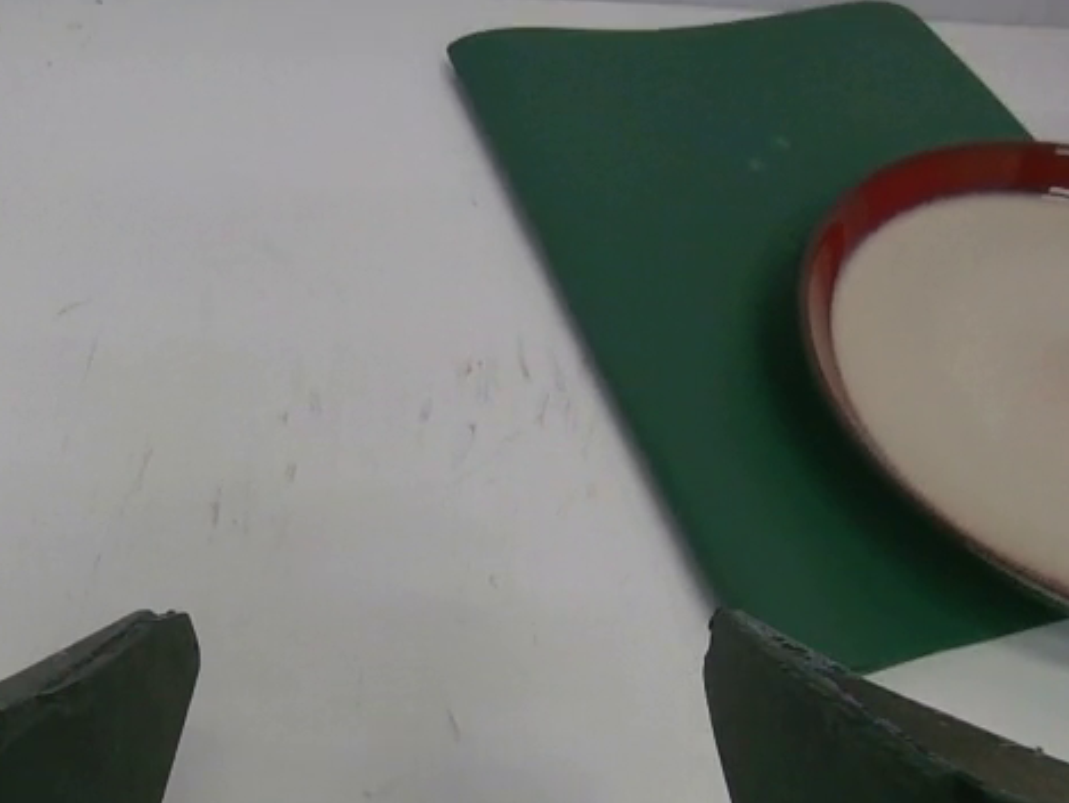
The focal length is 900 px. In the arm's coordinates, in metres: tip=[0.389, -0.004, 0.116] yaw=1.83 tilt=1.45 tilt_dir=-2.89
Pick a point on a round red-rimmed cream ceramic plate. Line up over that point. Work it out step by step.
Round red-rimmed cream ceramic plate: pixel (983, 286)
Spot straight below the gripper: (428, 794)
Gap right in the picture ≈ 0.189 m
Gap up in the picture ≈ 0.171 m
Picture right, in the arm's axes = (cos(yaw), sin(yaw)) = (cos(1.83), sin(1.83)) = (-0.256, 0.967)
Picture up, in the arm's axes = (-sin(yaw), cos(yaw)) = (-0.967, -0.256)
Move = gap right * picture right + gap up * picture up = 0.189 * (-0.256, 0.967) + 0.171 * (-0.967, -0.256) = (-0.214, 0.139) m
Goal = tip + move = (0.389, -0.004) + (-0.214, 0.139) = (0.175, 0.135) m
Length of the move = sqrt((-0.214)^2 + 0.139^2) = 0.255 m
Already lined up (within 0.02 m)? 0.255 >= 0.02, so no
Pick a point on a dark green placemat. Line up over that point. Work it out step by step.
Dark green placemat: pixel (675, 160)
Spot straight below the gripper: (428, 794)
Gap right in the picture ≈ 0.093 m
Gap up in the picture ≈ 0.244 m
Picture right, in the arm's axes = (cos(yaw), sin(yaw)) = (cos(1.83), sin(1.83)) = (-0.256, 0.967)
Picture up, in the arm's axes = (-sin(yaw), cos(yaw)) = (-0.967, -0.256)
Move = gap right * picture right + gap up * picture up = 0.093 * (-0.256, 0.967) + 0.244 * (-0.967, -0.256) = (-0.260, 0.027) m
Goal = tip + move = (0.389, -0.004) + (-0.260, 0.027) = (0.129, 0.023) m
Length of the move = sqrt((-0.260)^2 + 0.027^2) = 0.261 m
Already lined up (within 0.02 m)? 0.261 >= 0.02, so no
